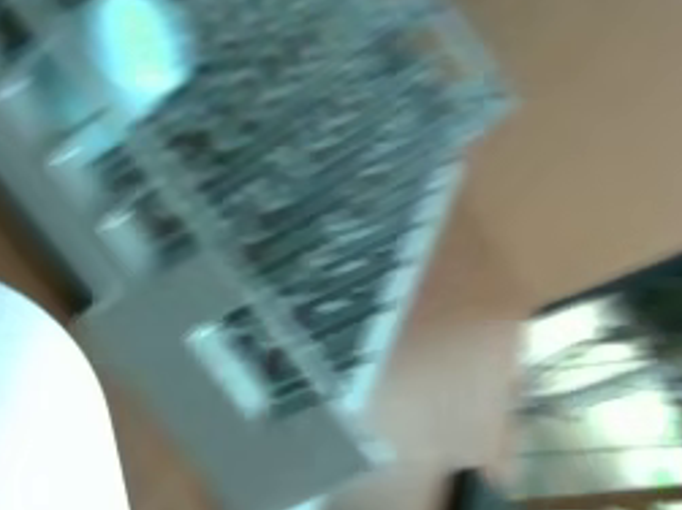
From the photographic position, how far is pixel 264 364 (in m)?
0.437

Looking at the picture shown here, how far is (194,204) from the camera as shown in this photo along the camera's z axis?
0.403m

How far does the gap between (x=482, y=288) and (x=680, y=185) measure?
207 millimetres

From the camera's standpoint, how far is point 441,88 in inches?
33.59

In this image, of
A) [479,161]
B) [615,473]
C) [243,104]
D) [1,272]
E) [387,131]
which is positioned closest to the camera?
[1,272]

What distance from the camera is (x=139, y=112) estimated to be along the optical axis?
1.372 ft

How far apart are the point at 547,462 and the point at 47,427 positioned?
10.364ft

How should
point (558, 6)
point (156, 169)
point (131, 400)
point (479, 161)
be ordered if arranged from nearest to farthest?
point (156, 169) → point (131, 400) → point (558, 6) → point (479, 161)

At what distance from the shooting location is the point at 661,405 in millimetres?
3508

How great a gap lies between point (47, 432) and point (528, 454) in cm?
305.7

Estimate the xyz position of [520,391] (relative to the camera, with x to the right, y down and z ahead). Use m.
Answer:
(0.165, 0.133, 0.903)

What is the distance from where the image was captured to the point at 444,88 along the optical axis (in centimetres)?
85.4

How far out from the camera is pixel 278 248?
60.8 centimetres

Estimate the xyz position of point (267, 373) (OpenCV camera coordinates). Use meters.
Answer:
(-0.037, 0.059, 0.440)

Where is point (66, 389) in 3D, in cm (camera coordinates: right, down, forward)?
(-3.8, 1.9, 11.9)

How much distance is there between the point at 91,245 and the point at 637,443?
342.9cm

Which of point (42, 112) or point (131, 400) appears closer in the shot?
point (42, 112)

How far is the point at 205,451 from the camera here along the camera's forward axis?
46.7 cm

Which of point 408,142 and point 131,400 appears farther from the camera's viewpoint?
point 408,142

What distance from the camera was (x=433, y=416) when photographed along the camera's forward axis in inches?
29.03

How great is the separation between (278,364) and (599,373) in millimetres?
3243

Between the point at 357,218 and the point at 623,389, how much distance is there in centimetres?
299.0

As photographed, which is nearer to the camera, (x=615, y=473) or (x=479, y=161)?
(x=479, y=161)
